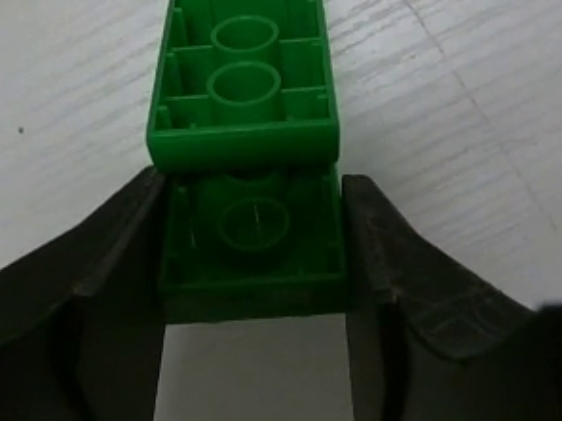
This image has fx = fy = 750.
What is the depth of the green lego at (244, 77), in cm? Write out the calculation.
Physical size ~ 3.1 cm
Opposite edges: (154, 84), (330, 71)
Size in pixels = sqrt((330 - 154)**2 + (84 - 71)**2) = 176 px
Depth = focal length * physical size / size in pixels = 750 * 3.1 / 176 = 13.2 cm
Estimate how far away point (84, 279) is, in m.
0.09
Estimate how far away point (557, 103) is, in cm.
16.9
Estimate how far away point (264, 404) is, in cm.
17.1
